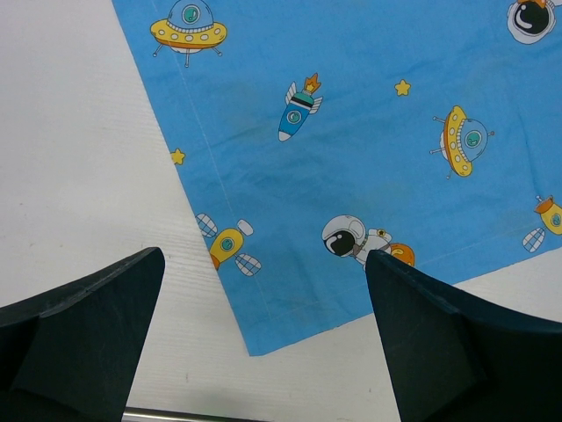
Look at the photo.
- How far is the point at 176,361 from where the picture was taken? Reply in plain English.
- It's roughly 11.6 inches from the lens.
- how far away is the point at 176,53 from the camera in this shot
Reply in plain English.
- The camera is 10.2 inches from the point at 176,53.
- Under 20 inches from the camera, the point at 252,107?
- Yes.
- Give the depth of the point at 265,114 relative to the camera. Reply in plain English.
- 10.6 inches from the camera.
